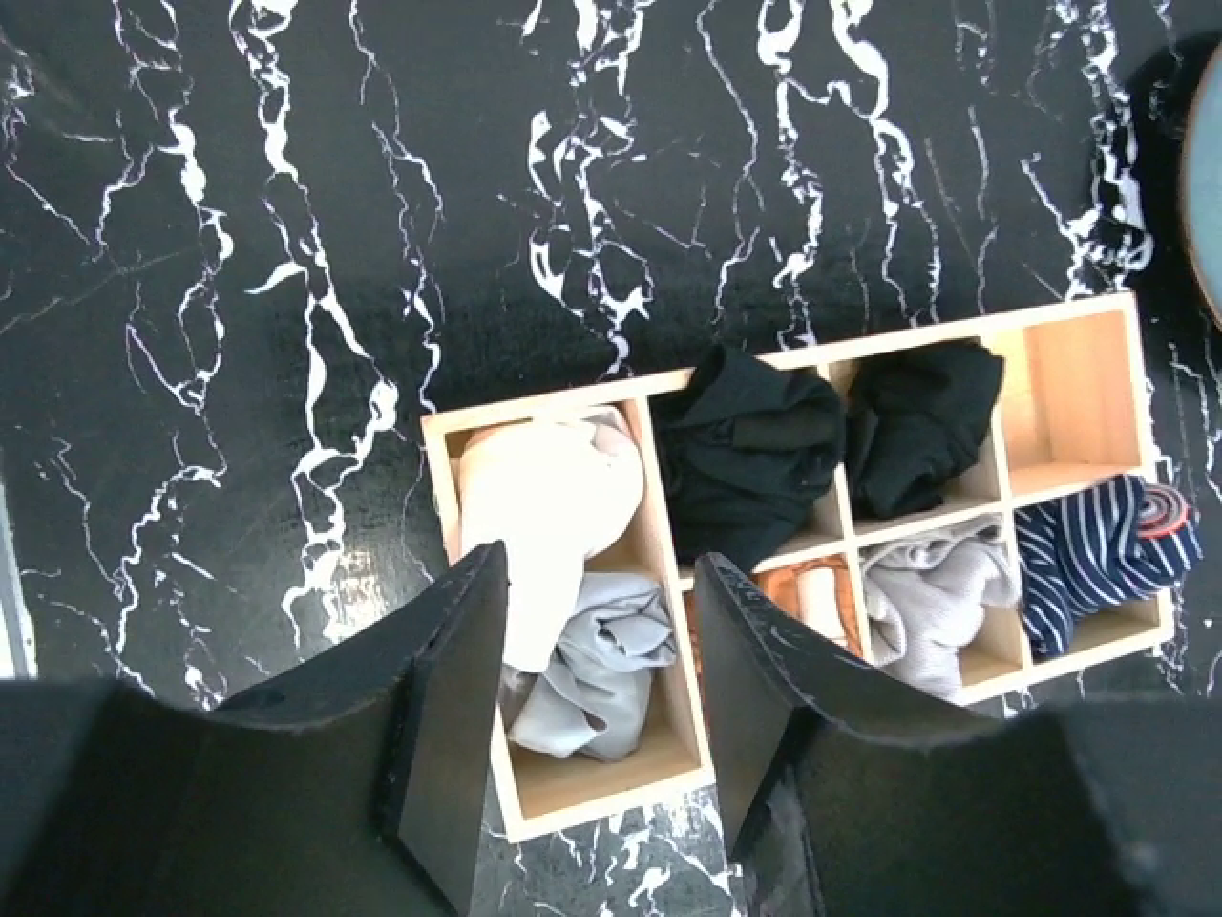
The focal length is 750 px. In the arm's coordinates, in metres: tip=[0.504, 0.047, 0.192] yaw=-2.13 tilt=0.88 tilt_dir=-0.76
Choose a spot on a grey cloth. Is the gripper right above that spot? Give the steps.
Grey cloth: pixel (587, 705)
Going straight down, the gripper lands at: (528, 515)
Gap right in the image ~ 0.023 m
Gap up in the image ~ -0.073 m
Image right, in the arm's axes = (cos(yaw), sin(yaw)) = (cos(-2.13), sin(-2.13)) = (-0.531, -0.848)
Image up, in the arm's axes = (-sin(yaw), cos(yaw)) = (0.848, -0.531)
Move = gap right * image right + gap up * image up = 0.023 * (-0.531, -0.848) + (-0.073) * (0.848, -0.531) = (-0.074, 0.019) m
Goal = tip + move = (0.504, 0.047) + (-0.074, 0.019) = (0.430, 0.066) m
Distance to move = sqrt((-0.074)**2 + 0.019**2) = 0.076 m
Lined up (within 0.02 m)? 0.076 >= 0.02, so no
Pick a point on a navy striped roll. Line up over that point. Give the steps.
Navy striped roll: pixel (1114, 543)
Going straight down, the gripper lands at: (528, 515)
Gap right in the image ~ 0.245 m
Gap up in the image ~ -0.014 m
Image right, in the arm's axes = (cos(yaw), sin(yaw)) = (cos(-2.13), sin(-2.13)) = (-0.531, -0.848)
Image up, in the arm's axes = (-sin(yaw), cos(yaw)) = (0.848, -0.531)
Move = gap right * image right + gap up * image up = 0.245 * (-0.531, -0.848) + (-0.014) * (0.848, -0.531) = (-0.142, -0.200) m
Goal = tip + move = (0.504, 0.047) + (-0.142, -0.200) = (0.362, -0.153) m
Distance to move = sqrt((-0.142)**2 + (-0.200)**2) = 0.245 m
Lined up to begin with (within 0.02 m)? 0.245 >= 0.02, so no
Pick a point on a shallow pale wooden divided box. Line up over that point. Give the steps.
Shallow pale wooden divided box: pixel (1072, 425)
Going straight down, the gripper lands at: (528, 515)
Gap right in the image ~ 0.259 m
Gap up in the image ~ 0.038 m
Image right, in the arm's axes = (cos(yaw), sin(yaw)) = (cos(-2.13), sin(-2.13)) = (-0.531, -0.848)
Image up, in the arm's axes = (-sin(yaw), cos(yaw)) = (0.848, -0.531)
Move = gap right * image right + gap up * image up = 0.259 * (-0.531, -0.848) + 0.038 * (0.848, -0.531) = (-0.105, -0.240) m
Goal = tip + move = (0.504, 0.047) + (-0.105, -0.240) = (0.399, -0.193) m
Distance to move = sqrt((-0.105)**2 + (-0.240)**2) = 0.262 m
Lined up to begin with (within 0.02 m)? 0.262 >= 0.02, so no
